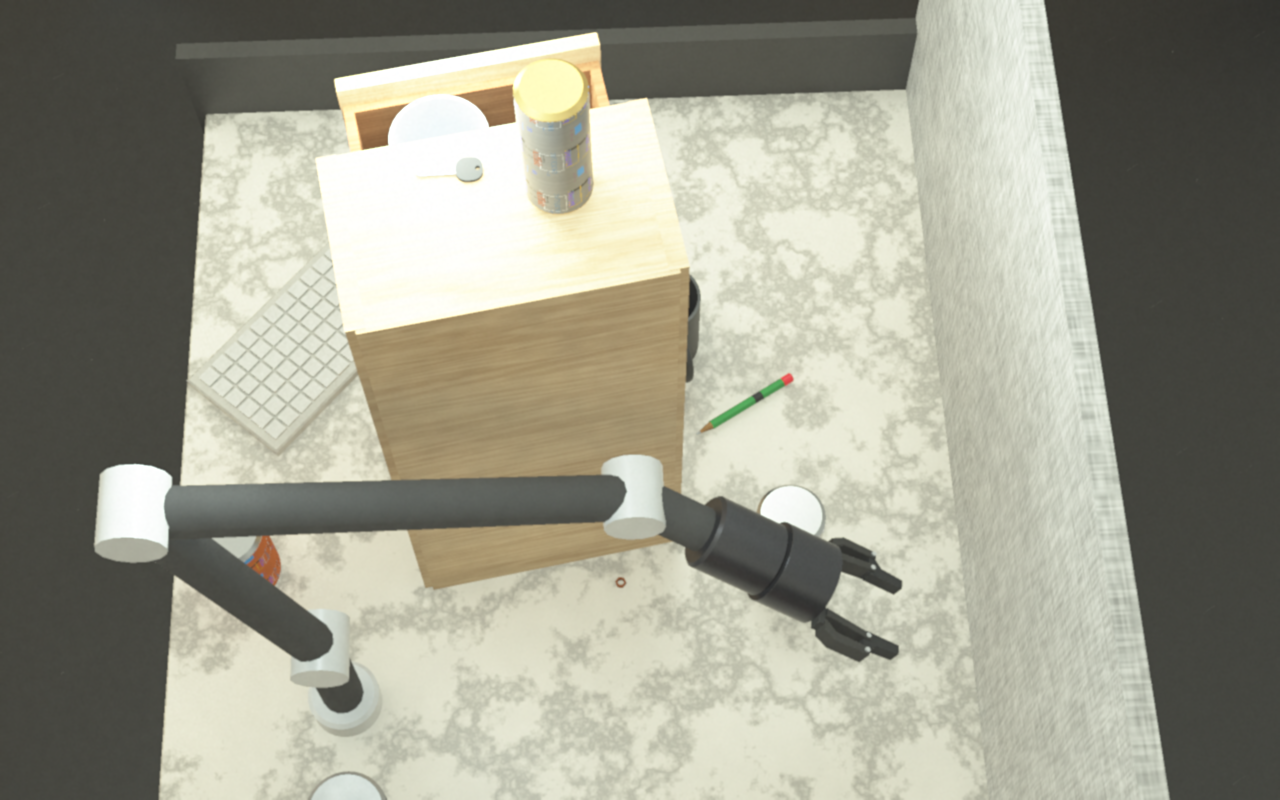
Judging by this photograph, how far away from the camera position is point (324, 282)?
2.044m

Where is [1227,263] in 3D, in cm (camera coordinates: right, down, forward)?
(87.8, -20.4, 286.7)

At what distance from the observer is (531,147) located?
4.506 ft

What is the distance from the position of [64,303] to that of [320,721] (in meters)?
1.247

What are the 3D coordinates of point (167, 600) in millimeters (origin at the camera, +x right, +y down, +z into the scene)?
(-652, 277, 2649)

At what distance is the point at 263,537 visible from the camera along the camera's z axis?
6.012 ft

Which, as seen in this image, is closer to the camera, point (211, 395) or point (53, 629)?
point (211, 395)

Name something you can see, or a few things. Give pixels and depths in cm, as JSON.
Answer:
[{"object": "pencil", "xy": [747, 403], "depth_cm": 198.9}]

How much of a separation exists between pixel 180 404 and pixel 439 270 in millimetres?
1443

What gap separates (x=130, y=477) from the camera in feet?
4.566

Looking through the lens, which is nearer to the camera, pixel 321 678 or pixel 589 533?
pixel 321 678

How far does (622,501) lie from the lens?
1.598 metres

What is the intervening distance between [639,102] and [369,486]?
0.365 meters

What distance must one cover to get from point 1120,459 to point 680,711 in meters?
1.107

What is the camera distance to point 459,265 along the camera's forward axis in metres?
1.435

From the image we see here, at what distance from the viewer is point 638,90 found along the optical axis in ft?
7.042

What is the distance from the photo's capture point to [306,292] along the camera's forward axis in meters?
2.042

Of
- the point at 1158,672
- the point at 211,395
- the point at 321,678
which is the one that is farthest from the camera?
the point at 1158,672
